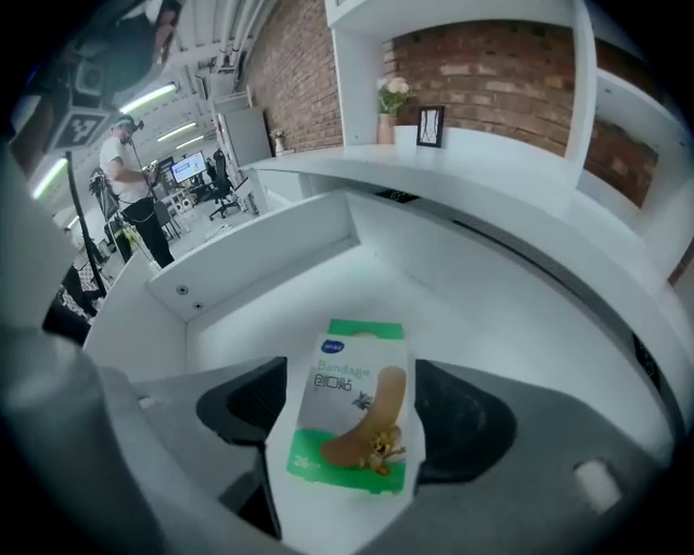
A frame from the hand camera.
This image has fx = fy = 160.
[INFO] camera-to-open white drawer at column 271, row 275 distance: 20.3 cm
[INFO] camera-to-pixel column 436, row 244 distance: 13.7 cm
[INFO] pixel column 310, row 131 camera depth: 116.8 cm
[INFO] pixel column 277, row 407 distance from viewpoint: 7.0 cm
[INFO] closer: pixel column 241, row 236 or pixel column 305, row 346: Pixel column 305, row 346
[INFO] nearest to cam (pixel column 284, row 213|pixel column 299, row 340): Pixel column 299, row 340
[INFO] distance pixel column 277, row 407 to the open white drawer at column 271, row 275: 16.3 cm
[INFO] estimated 3D distance, pixel column 310, row 131 to pixel column 299, row 340: 173.6 cm
